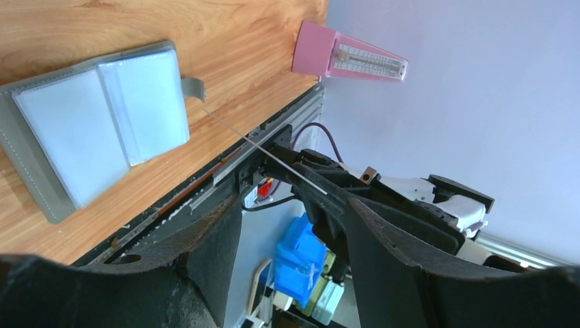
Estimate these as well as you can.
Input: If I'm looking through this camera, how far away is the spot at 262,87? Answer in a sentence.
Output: Looking through the camera, the spot at 262,87 is about 47.5 cm away.
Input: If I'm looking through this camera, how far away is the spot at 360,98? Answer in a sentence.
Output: Looking through the camera, the spot at 360,98 is about 75.1 cm away.
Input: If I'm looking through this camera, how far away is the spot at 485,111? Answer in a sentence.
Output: Looking through the camera, the spot at 485,111 is about 64.2 cm away.
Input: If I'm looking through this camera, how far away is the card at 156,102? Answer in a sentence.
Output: Looking through the camera, the card at 156,102 is about 27.1 cm away.
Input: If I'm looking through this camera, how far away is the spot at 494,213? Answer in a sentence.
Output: Looking through the camera, the spot at 494,213 is about 75.0 cm away.
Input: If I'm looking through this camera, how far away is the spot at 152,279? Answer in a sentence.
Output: Looking through the camera, the spot at 152,279 is about 5.4 cm away.
